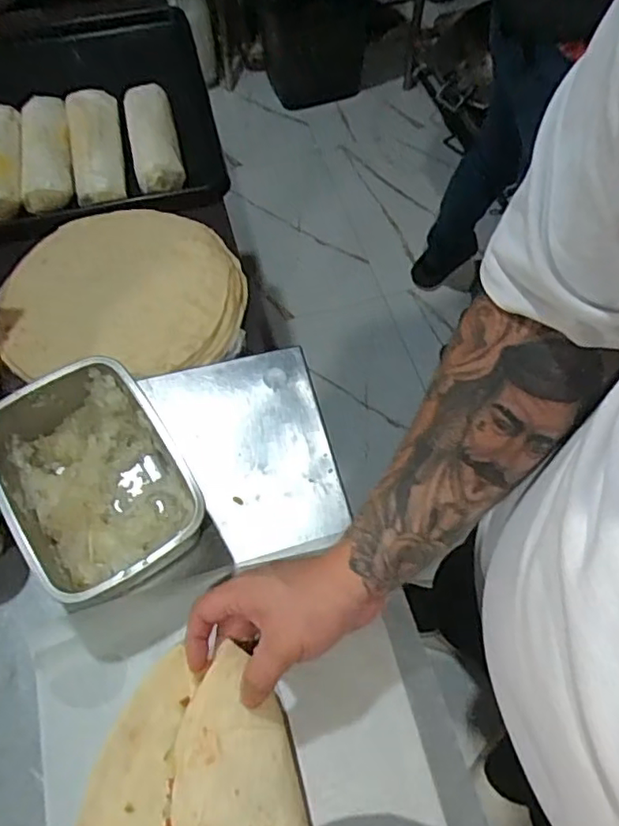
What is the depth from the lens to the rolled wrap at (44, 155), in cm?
76.1
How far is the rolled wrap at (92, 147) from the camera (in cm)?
76.8
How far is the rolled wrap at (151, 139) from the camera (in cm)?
77.8
